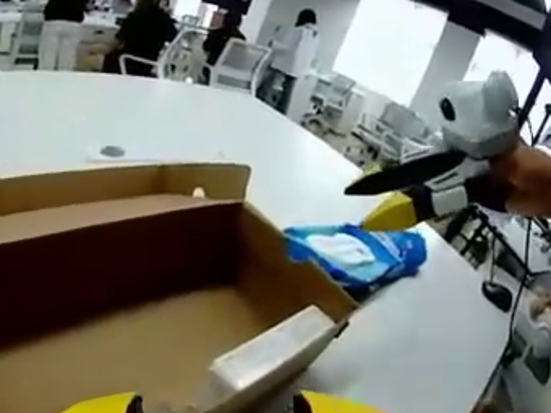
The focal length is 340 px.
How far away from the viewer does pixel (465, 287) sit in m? 0.61
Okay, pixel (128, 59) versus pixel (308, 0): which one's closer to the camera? pixel (128, 59)
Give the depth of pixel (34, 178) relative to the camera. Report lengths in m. 0.30
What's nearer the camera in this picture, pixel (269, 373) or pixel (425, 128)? pixel (269, 373)
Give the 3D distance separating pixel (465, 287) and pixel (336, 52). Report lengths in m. 5.75
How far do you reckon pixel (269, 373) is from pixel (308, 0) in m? 6.98
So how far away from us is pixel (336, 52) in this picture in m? 5.56
